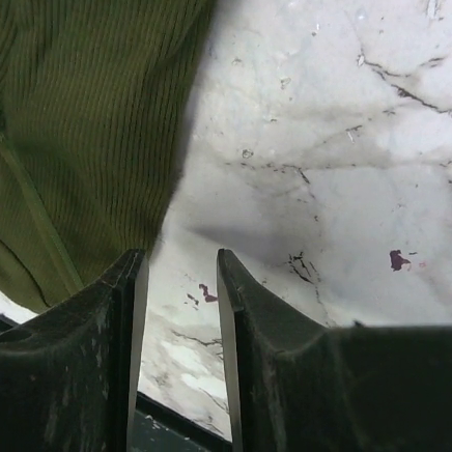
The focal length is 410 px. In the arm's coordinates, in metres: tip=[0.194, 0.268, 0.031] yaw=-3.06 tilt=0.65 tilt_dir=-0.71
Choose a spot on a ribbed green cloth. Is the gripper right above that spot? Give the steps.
Ribbed green cloth: at (102, 32)
Going straight down, the gripper lands at: (205, 237)
Error right in the image ≈ -0.023 m
Error up in the image ≈ 0.077 m
Image right, in the arm's axes = (cos(yaw), sin(yaw)) = (cos(-3.06), sin(-3.06)) = (-0.997, -0.082)
Image up, in the arm's axes = (-sin(yaw), cos(yaw)) = (0.082, -0.997)
Move = error right * image right + error up * image up = -0.023 * (-0.997, -0.082) + 0.077 * (0.082, -0.997) = (0.029, -0.075) m
Target = tip + move = (0.194, 0.268) + (0.029, -0.075) = (0.223, 0.193) m
Distance to move = sqrt(0.029^2 + (-0.075)^2) = 0.080 m
Lined up (within 0.02 m)? 0.080 >= 0.02, so no
